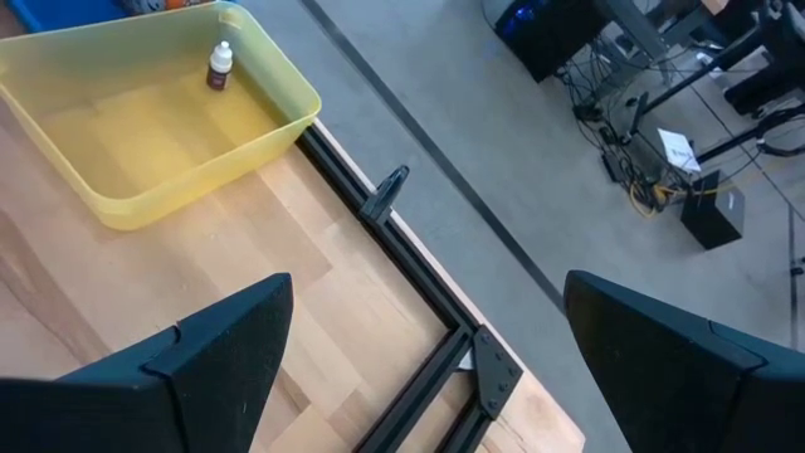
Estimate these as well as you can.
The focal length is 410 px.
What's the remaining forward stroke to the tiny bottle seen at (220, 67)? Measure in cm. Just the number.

28.0

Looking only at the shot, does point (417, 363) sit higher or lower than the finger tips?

lower

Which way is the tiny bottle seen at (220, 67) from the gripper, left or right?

left

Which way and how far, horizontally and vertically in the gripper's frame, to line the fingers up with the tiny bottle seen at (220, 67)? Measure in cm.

left: 16.5; up: 5.9

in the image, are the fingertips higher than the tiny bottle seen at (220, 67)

no

